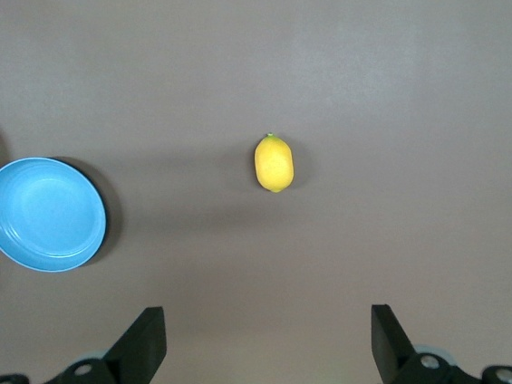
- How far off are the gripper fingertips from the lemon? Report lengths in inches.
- Roughly 14.7 inches
